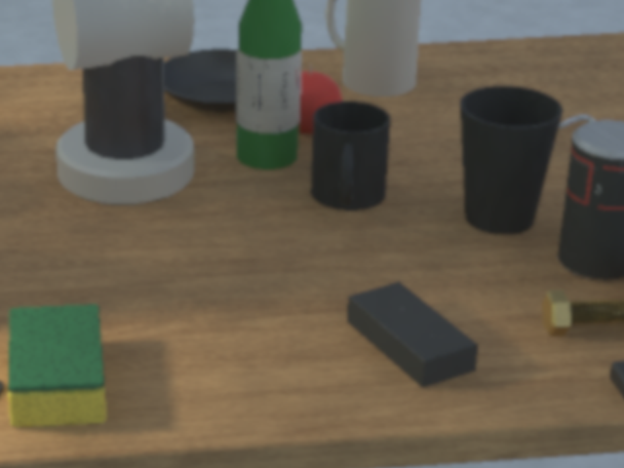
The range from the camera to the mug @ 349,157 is 5 feet.
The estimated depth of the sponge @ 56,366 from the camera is 4 feet.
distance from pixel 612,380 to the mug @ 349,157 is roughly 1 foot
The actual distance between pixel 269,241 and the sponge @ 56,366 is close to 1 foot.
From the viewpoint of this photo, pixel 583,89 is 6 feet away.
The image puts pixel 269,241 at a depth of 5 feet.
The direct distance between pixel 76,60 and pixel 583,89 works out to 2 feet.
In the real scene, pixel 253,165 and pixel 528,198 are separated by 1 foot, point to point.
